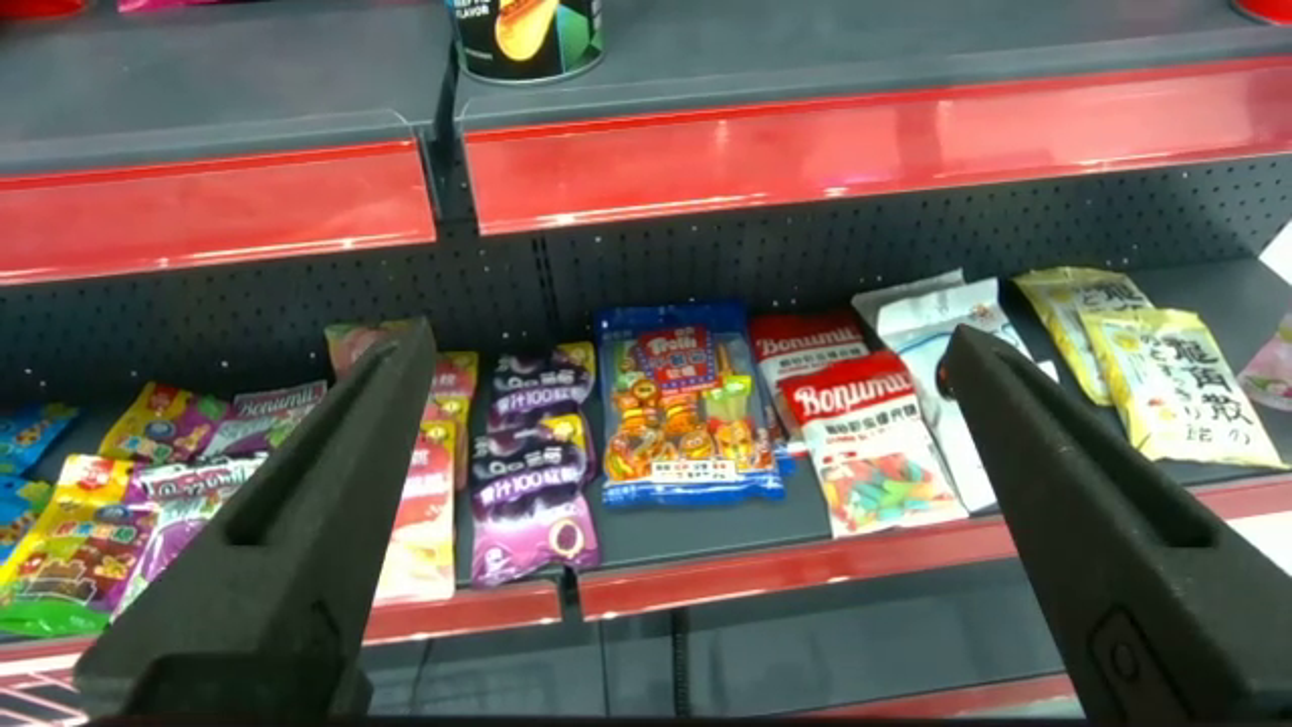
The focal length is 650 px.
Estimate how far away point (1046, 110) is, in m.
0.26
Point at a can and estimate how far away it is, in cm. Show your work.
Pixel: (527, 39)
Edge pixels: (457, 41), (600, 41)
Apparent span = 600 - 457 = 143 px
True span ~ 6.0 cm
Distance = focal length * true span / apparent span = 650 * 6.0 / 143 = 27.3 cm
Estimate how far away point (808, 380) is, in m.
0.64
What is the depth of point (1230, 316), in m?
0.74
